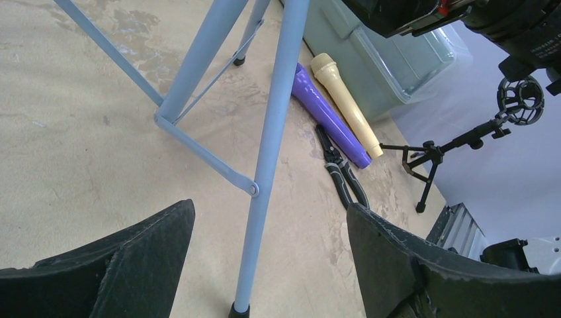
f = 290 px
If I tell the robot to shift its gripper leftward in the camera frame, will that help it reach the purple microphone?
no
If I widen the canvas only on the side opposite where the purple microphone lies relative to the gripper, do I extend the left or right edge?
left
